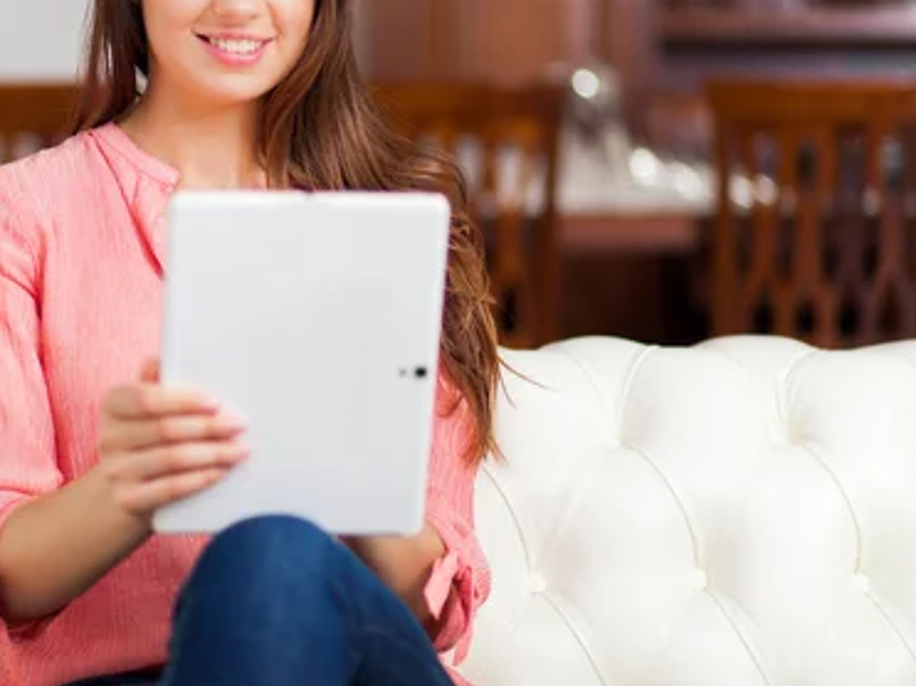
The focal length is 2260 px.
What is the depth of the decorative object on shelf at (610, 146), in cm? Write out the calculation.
Edge pixels: (558, 171), (712, 171)
Physical size ~ 26.8 cm
Size in pixels = 712 - 558 = 154 px
Distance from the camera = focal length * physical size / size in pixels = 2260 * 26.8 / 154 = 393.3 cm
